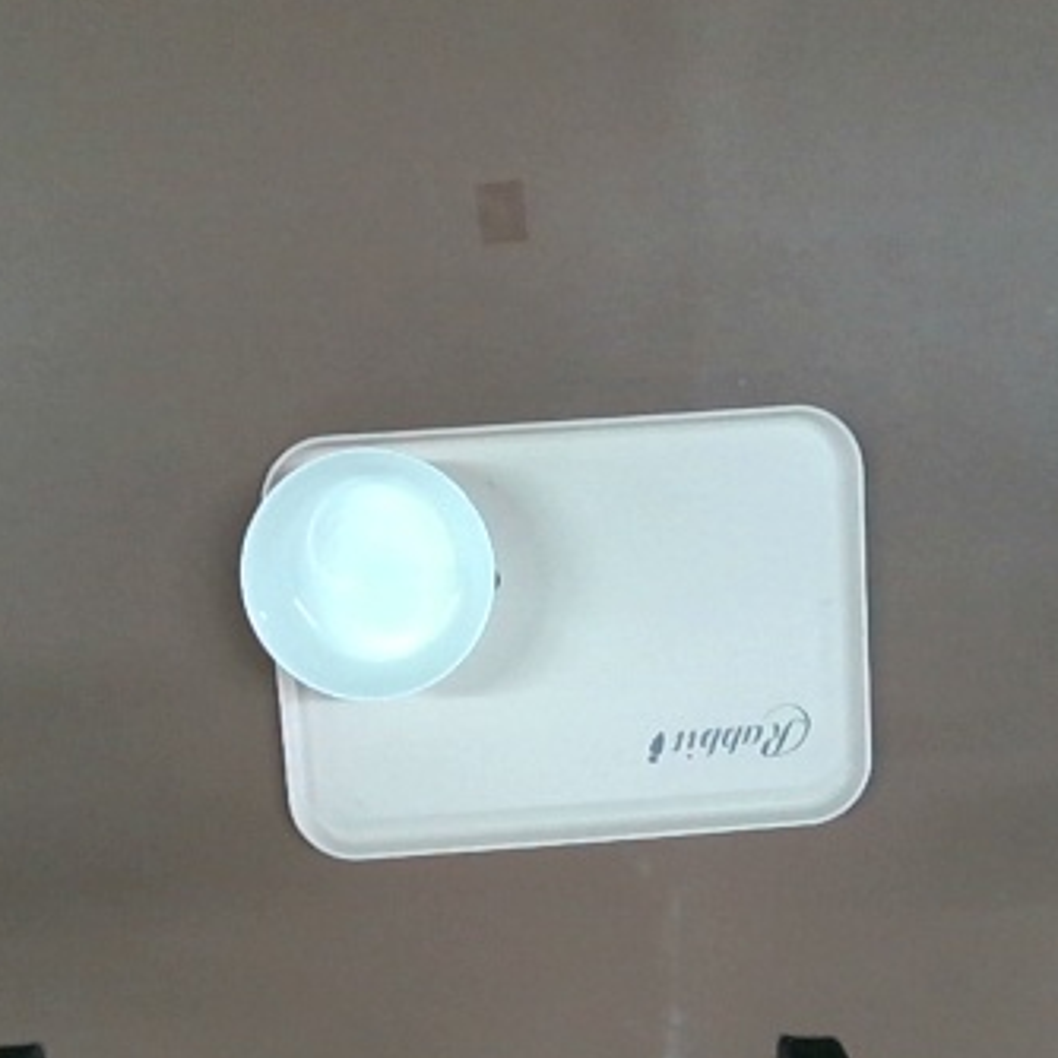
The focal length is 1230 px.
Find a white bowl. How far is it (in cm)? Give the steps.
Pixel: (369, 578)
Edges: (242, 573), (492, 573)
Span in pixels = 492 - 242 = 250 px
True span: about 11.9 cm
Depth = focal length * true span / span in pixels = 1230 * 11.9 / 250 = 58.5 cm
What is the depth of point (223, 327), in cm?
61.2
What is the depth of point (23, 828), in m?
0.640
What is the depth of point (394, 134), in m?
0.603
